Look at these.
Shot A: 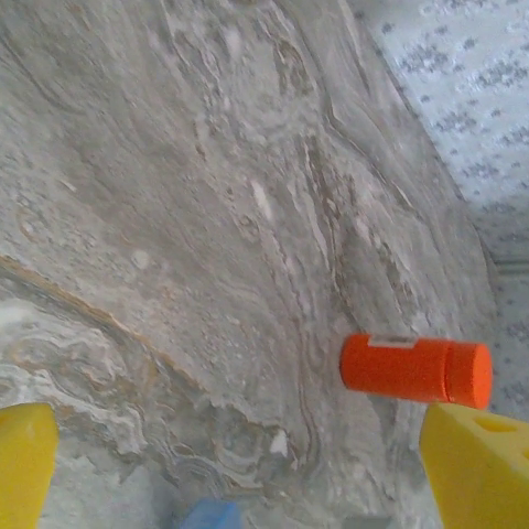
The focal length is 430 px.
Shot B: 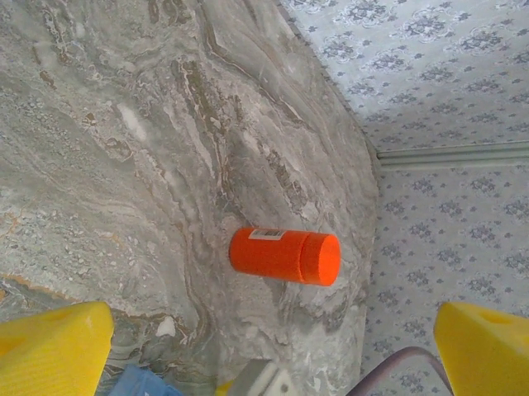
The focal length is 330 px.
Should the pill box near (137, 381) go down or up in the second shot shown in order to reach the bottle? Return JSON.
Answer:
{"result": "up"}
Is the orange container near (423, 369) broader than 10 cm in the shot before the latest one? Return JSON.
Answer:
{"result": false}
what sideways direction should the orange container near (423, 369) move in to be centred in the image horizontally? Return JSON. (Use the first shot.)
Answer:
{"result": "left"}
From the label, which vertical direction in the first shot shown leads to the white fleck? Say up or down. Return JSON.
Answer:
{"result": "down"}
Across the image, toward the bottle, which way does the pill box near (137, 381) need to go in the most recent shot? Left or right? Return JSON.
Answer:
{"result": "right"}
